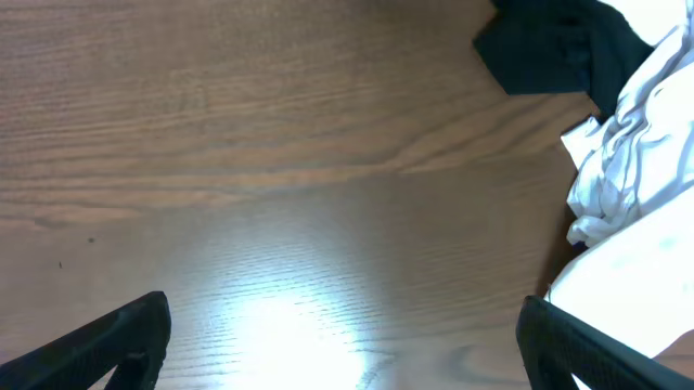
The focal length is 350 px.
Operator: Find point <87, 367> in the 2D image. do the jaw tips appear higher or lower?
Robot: Higher.
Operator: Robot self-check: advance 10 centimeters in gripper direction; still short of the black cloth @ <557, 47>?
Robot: Yes.
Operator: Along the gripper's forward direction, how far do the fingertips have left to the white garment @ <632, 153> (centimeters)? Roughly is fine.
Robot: Around 21 centimeters.
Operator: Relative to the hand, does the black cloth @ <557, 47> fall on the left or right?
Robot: Right.
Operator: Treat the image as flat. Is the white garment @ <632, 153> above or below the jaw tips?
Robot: Above.
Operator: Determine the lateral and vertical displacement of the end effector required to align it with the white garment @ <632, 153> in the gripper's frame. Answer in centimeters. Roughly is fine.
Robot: Right 24 centimeters, then down 2 centimeters.
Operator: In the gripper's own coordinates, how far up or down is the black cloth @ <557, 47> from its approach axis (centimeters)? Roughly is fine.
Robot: Up 6 centimeters.
